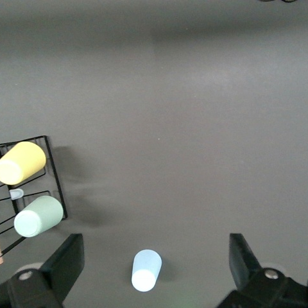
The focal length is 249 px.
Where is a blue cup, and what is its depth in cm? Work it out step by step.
Location: (145, 270)
Edges: (138, 290), (152, 250)
Apparent span = √((152 - 138)² + (290 - 250)²) = 42 px
True span ≈ 10.3 cm
Depth = focal length · true span / apparent span = 249 · 10.3 / 42 = 61.1 cm
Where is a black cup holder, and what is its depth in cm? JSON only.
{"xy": [31, 192], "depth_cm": 65.8}
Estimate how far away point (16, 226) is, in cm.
50.8
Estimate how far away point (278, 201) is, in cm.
64.3
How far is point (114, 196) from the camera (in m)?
0.651
